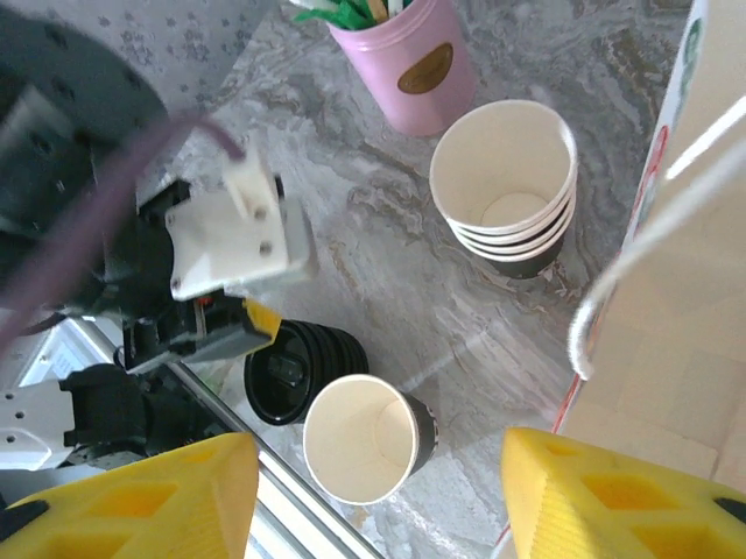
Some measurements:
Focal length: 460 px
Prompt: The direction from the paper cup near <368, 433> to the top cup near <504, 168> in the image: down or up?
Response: Up

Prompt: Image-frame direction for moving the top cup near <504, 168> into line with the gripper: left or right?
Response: Left

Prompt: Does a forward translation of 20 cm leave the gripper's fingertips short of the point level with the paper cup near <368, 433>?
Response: Yep

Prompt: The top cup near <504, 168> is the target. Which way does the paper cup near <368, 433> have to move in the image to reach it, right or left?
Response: Right

